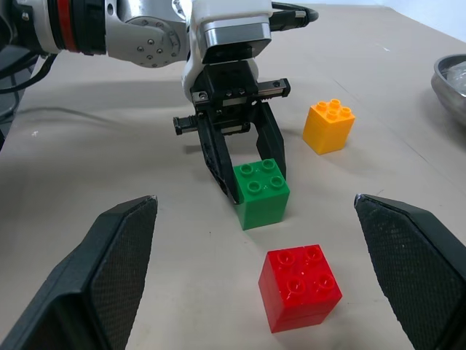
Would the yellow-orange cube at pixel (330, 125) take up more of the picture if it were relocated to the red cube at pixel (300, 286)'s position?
yes
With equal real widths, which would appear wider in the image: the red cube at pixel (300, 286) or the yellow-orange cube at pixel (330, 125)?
the red cube
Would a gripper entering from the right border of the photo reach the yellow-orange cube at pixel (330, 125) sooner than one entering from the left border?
yes
